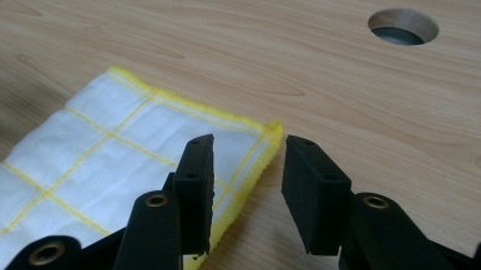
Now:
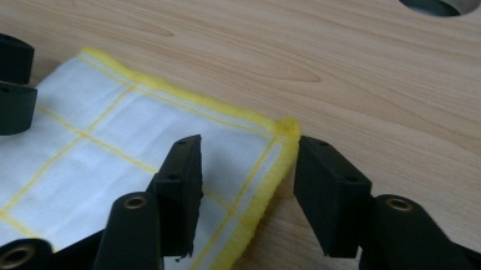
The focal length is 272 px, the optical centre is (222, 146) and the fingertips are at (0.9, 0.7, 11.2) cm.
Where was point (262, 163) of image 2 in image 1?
[251, 153]
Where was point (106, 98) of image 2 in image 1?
[129, 107]
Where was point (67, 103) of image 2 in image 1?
[98, 110]
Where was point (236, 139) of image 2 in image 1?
[232, 137]
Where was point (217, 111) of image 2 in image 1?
[219, 117]
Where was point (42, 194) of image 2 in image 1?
[79, 179]
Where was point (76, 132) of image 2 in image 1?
[105, 132]
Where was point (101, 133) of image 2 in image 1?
[125, 134]
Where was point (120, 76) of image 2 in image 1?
[140, 89]
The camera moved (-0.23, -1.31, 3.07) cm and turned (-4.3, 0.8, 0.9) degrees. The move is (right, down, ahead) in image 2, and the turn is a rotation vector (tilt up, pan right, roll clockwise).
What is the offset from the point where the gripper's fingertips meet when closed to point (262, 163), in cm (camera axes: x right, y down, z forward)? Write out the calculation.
Match in image 1: (251, 153)
Lens distortion: small
Corrected for the turn = (251, 153) rotated by (4.3, -0.8, -0.9) degrees = (247, 132)
Disparity in y = 132 - 163 = -31 px
Pixels from centre = 132 - 146 = -14 px
Depth = (focal length * move down - pixels from centre * move ahead) / disparity = (272 * (-1.31) - (-14) * 3.07) / (-31) = (-356.32 - (-42.98)) / (-31) = -313.34 / (-31) = 10.1 cm
Right of the camera = (x - centre x) * depth / focal length = (262 - 222) * 10.1 / 272 = 1.5 cm
Down from the camera = (y - centre y) * depth / focal length = (163 - 146) * 10.1 / 272 = 0.6 cm
Offset = (right, down, depth) - fingertips = (1.5, 0.6, 10.1) - (0.9, 0.7, 11.2) = (0.6, -0.1, -1.1) cm
Between the fingers? yes
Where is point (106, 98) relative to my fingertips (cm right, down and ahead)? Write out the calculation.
Match in image 1: (129, 107)
Lens distortion: small
Corrected for the turn = (129, 107) rotated by (4.3, -0.8, -0.9) degrees = (123, 87)
Disparity in x = 123 - 106 = 17 px
Pixels from centre = 123 - 222 = -99 px
Depth = (focal length * move right - pixels from centre * move ahead) / disparity = (272 * (-0.23) - (-99) * 3.07) / 17 = (-62.56 - (-303.93)) / 17 = 241.37 / 17 = 14.2 cm
Right of the camera = (x - centre x) * depth / focal length = (106 - 222) * 14.2 / 272 = -6.1 cm
Down from the camera = (y - centre y) * depth / focal length = (98 - 146) * 14.2 / 272 = -2.5 cm
Offset = (right, down, depth) - fingertips = (-6.1, -2.5, 14.2) - (0.9, 0.7, 11.2) = (-7.0, -3.2, 3.0) cm
Between the fingers? no
